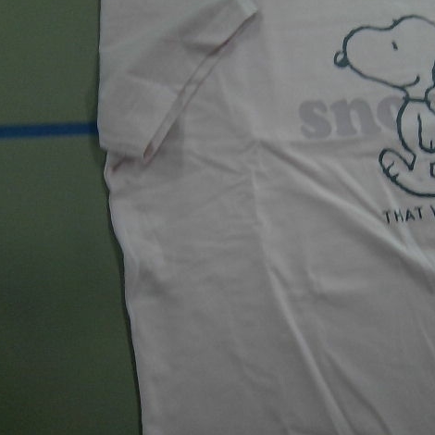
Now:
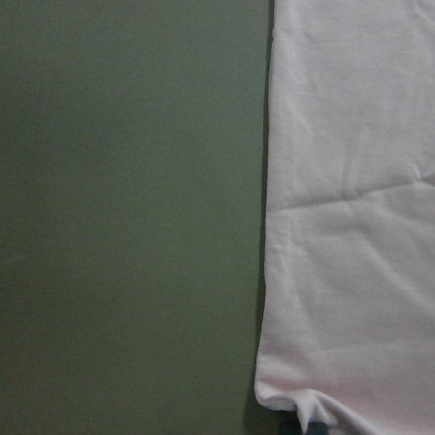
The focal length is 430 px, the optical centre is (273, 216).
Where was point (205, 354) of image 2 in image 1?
out of view
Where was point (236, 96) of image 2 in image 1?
out of view
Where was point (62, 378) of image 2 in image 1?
out of view
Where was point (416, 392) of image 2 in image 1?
out of view
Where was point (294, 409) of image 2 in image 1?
out of view
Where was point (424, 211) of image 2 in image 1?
out of view
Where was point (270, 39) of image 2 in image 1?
out of view
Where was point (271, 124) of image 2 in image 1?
out of view
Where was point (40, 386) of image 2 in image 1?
out of view
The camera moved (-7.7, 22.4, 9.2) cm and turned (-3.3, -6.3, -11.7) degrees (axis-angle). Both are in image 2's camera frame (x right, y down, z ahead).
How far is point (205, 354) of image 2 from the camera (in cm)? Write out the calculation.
In image 1: out of view, so can't triangulate
Depth: about 16.8 cm
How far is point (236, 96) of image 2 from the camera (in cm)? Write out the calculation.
In image 1: out of view, so can't triangulate
Depth: about 18.7 cm
